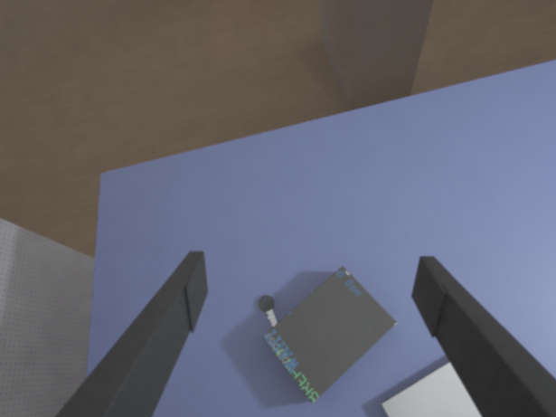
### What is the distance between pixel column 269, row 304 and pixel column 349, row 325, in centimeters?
approx. 9 cm

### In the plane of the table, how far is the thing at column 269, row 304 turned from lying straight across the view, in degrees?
approx. 59 degrees

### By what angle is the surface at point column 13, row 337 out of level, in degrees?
approx. 90 degrees

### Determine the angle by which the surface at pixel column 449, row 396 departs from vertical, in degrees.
approx. 90 degrees

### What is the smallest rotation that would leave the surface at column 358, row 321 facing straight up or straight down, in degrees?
approx. 0 degrees

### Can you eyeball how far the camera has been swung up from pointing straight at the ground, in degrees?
approx. 28 degrees

